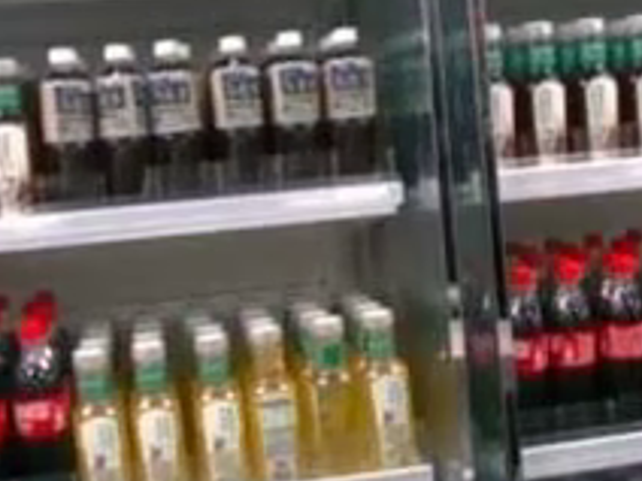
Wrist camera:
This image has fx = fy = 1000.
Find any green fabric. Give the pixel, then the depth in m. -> Green fabric not found
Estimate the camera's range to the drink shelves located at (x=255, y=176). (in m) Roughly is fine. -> 1.3
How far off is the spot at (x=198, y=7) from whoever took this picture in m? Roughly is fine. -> 1.5
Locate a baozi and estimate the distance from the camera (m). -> Not in this picture
